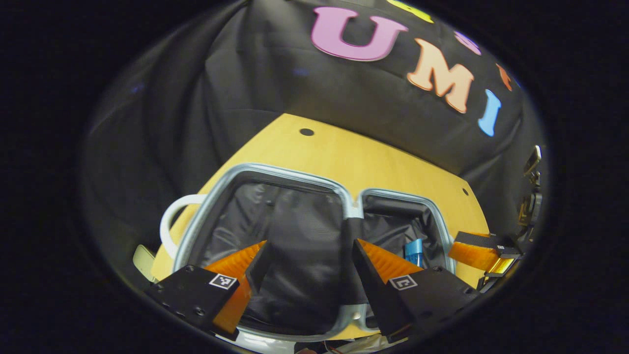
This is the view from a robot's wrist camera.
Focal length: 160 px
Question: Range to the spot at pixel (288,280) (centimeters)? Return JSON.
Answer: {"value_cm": 18.3}

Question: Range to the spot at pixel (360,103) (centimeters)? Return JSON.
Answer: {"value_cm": 48.4}

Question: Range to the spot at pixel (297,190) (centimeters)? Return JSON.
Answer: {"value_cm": 28.6}

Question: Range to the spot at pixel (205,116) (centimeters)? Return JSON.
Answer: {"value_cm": 49.6}

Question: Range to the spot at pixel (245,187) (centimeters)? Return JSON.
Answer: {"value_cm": 27.2}

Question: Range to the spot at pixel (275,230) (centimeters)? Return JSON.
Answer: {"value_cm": 23.3}

